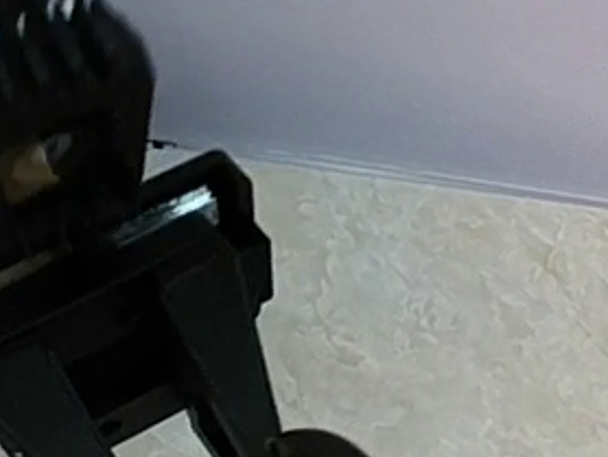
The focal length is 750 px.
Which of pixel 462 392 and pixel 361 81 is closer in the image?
pixel 462 392

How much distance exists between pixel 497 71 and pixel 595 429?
30.2cm

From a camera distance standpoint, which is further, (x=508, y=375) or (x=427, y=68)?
(x=427, y=68)

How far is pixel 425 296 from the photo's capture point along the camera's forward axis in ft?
1.829

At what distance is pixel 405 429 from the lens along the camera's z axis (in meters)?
0.483

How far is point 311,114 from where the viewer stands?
653mm

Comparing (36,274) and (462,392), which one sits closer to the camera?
(36,274)

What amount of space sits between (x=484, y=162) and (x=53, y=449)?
602mm

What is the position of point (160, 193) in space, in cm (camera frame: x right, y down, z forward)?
(-3.5, -0.8, 18.0)

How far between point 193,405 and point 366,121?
49.8cm

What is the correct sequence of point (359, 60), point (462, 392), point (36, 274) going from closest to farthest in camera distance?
point (36, 274) < point (462, 392) < point (359, 60)

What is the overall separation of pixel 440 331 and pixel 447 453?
0.319ft

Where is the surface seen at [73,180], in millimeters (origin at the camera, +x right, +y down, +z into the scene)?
(-39, -8, 121)

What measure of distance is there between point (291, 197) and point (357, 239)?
6.3 centimetres

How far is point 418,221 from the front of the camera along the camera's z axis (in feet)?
1.984

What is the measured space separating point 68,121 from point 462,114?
1.892 feet

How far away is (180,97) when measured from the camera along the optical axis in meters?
0.640

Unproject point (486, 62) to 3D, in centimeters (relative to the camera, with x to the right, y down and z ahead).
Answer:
(15.4, -13.8, 60.5)

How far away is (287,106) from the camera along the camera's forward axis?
64.5 centimetres

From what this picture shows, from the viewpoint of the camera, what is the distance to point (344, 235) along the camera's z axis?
1.911 feet

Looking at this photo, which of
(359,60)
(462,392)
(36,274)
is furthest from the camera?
(359,60)

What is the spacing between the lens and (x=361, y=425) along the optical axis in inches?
18.88

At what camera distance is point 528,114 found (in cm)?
64.7
